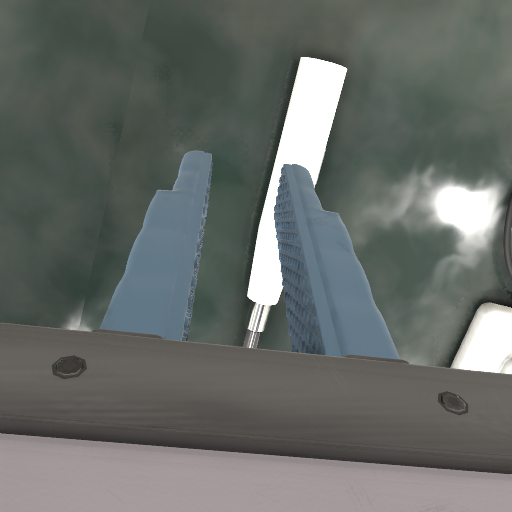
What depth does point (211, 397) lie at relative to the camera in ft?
0.230

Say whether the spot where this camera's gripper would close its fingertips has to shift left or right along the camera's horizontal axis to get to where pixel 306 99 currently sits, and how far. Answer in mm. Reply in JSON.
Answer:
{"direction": "right", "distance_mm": 30}

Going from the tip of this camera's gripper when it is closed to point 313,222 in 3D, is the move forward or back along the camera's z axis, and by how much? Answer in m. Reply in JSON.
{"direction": "back", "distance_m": 0.054}

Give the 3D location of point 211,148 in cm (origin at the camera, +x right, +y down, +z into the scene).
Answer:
(-2.4, -5.7, 26.1)

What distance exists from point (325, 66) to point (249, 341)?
0.155m

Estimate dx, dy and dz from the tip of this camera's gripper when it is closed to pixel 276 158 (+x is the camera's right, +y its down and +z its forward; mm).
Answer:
(16, -21, 50)

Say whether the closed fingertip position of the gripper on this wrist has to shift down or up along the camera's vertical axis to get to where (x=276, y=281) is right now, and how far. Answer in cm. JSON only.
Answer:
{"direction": "down", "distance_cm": 4.4}

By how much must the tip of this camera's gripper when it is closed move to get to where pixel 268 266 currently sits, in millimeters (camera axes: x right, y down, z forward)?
(12, 36, 60)

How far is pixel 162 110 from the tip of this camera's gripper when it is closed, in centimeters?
7.6

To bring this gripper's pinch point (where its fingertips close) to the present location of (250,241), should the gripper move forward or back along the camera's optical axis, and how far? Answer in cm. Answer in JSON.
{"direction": "forward", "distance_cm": 7.6}

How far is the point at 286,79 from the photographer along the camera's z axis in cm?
25.6

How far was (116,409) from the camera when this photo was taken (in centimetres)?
6.6

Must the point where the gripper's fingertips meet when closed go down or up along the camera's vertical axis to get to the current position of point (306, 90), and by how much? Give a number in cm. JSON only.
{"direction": "up", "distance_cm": 5.1}

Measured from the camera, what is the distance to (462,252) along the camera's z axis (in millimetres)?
310

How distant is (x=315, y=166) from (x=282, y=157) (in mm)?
18

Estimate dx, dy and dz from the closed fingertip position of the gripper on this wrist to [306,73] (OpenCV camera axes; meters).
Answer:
(0.030, -0.059, 0.032)

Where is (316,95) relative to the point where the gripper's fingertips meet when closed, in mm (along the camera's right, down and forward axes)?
(34, -48, 32)

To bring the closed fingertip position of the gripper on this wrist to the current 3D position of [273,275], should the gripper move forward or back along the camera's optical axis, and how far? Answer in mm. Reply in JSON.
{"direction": "forward", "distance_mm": 61}

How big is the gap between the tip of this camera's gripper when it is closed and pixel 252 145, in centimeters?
6.5
